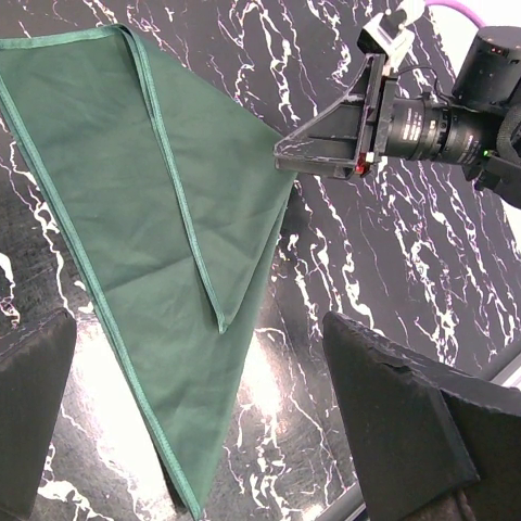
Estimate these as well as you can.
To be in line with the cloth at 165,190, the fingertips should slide 4.1 cm left.
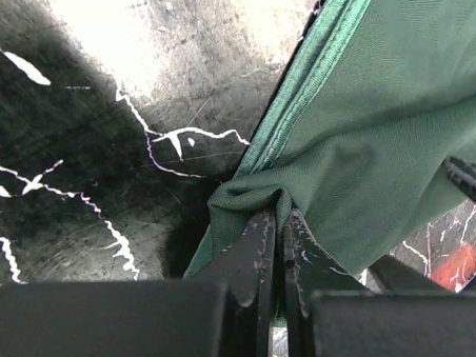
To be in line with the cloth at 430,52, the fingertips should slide 6.2 cm right.
